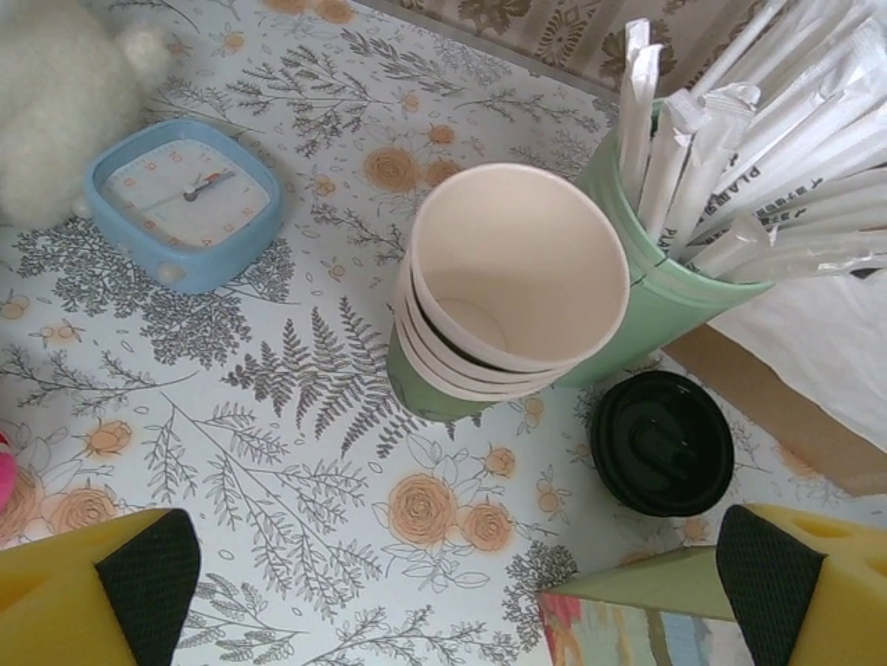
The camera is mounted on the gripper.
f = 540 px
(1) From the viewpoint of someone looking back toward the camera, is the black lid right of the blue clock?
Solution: No
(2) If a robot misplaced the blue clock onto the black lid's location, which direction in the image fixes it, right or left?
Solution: Left
